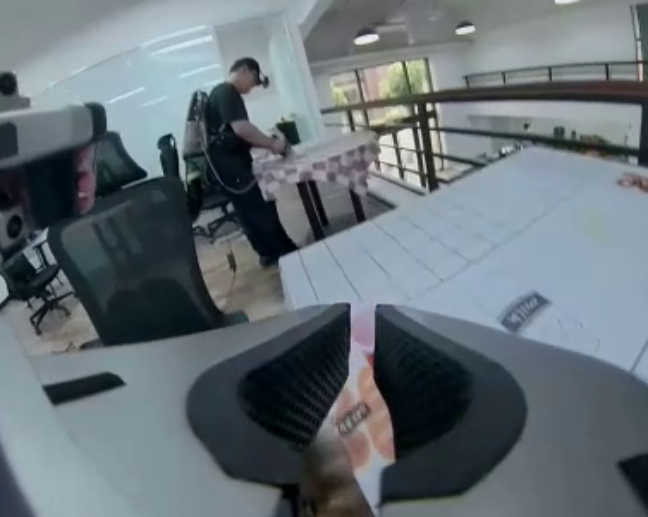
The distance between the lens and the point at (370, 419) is 30.9 centimeters.
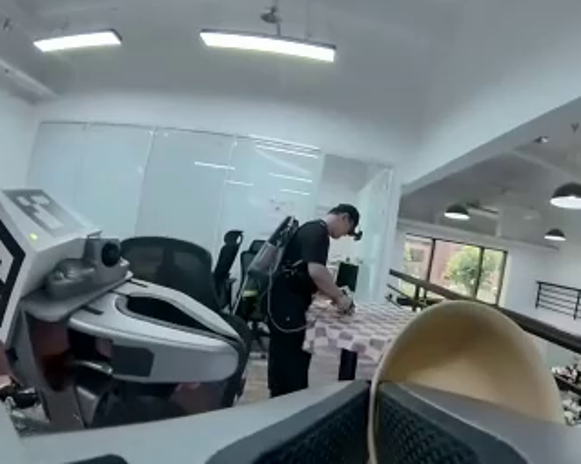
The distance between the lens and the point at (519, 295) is 549.4 centimeters.
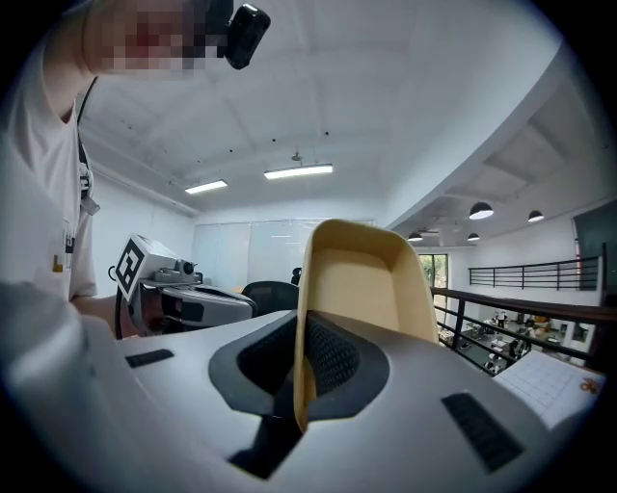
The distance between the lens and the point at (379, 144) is 237.5 centimeters.
